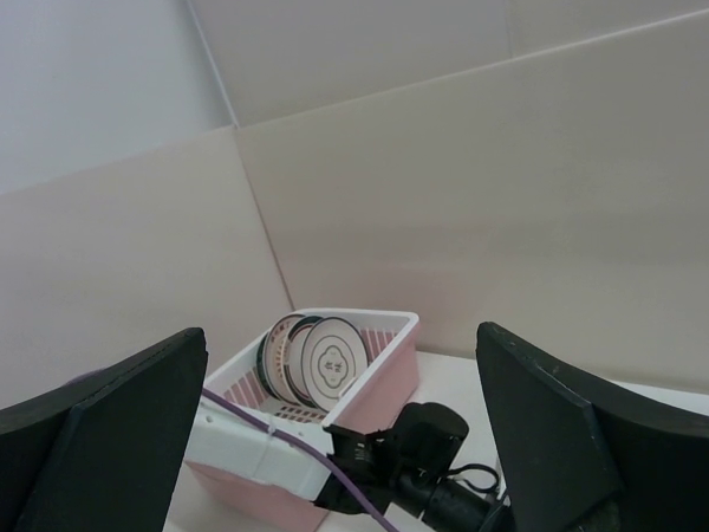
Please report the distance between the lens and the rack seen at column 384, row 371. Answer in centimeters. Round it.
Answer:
77 cm
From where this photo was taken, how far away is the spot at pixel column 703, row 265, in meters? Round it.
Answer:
0.65 m
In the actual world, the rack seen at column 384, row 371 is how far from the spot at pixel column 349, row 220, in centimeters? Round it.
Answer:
35 cm
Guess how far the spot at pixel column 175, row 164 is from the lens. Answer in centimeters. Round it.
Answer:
97 cm
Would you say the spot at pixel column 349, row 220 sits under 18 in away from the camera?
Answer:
no
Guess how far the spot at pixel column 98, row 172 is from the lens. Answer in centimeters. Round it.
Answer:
85 cm
